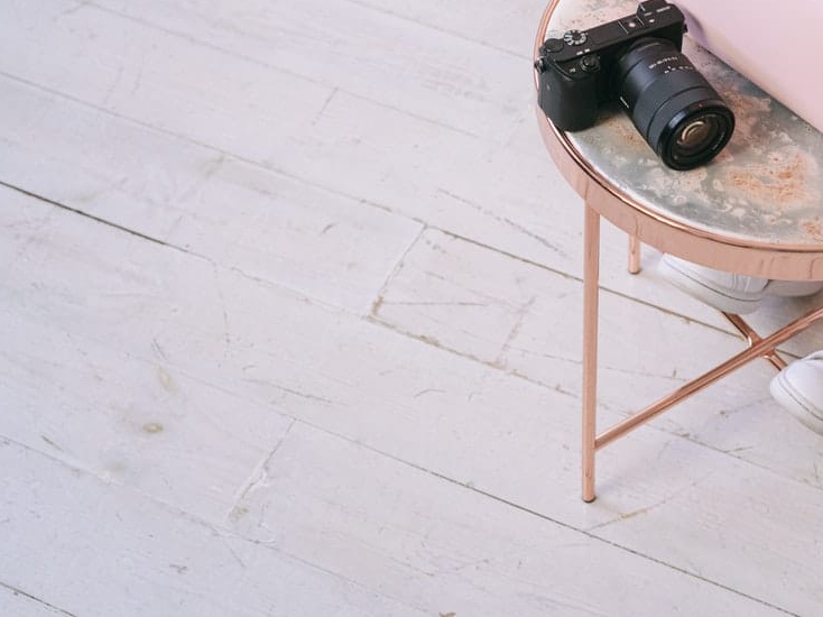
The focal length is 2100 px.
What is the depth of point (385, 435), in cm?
172.3
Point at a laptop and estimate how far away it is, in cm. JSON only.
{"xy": [786, 2], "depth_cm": 133.7}
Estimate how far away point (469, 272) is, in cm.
185.4
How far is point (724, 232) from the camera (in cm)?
139.1
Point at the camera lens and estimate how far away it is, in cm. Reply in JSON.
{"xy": [673, 104], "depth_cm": 139.3}
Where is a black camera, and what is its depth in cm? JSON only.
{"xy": [636, 84], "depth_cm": 142.2}
